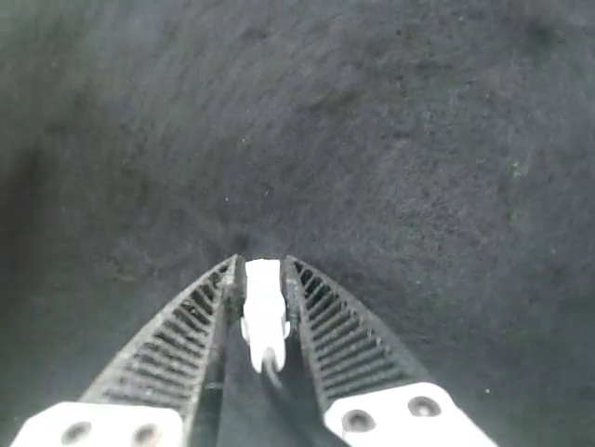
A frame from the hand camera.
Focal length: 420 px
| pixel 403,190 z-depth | 13.8 centimetres |
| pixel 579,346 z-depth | 13.2 centimetres |
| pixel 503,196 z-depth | 13.7 centimetres |
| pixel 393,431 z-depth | 7.2 centimetres |
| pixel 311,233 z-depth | 13.7 centimetres |
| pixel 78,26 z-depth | 14.6 centimetres |
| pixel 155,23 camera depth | 14.6 centimetres |
